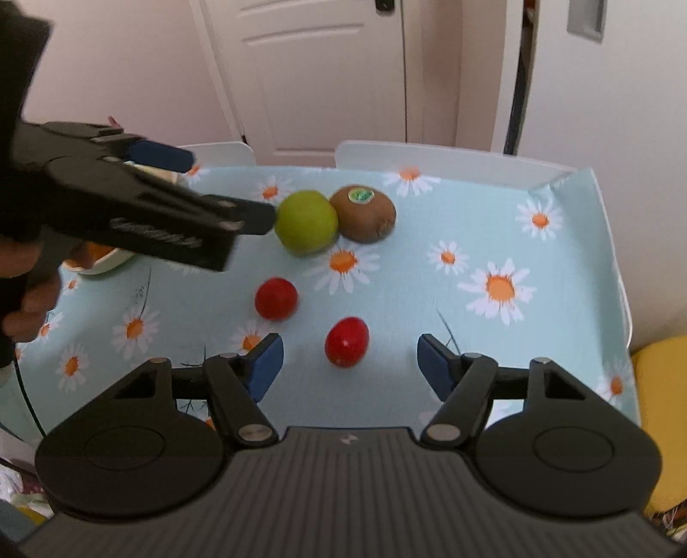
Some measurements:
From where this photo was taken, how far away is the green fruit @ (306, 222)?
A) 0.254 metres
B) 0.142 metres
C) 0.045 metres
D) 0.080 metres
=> A
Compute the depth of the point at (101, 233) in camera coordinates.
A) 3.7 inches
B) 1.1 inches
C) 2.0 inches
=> A
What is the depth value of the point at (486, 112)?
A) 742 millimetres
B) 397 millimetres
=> B
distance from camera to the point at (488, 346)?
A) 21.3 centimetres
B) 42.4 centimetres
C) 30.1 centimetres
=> A
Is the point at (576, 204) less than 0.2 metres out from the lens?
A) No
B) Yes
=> A
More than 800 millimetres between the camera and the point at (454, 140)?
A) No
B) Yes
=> B
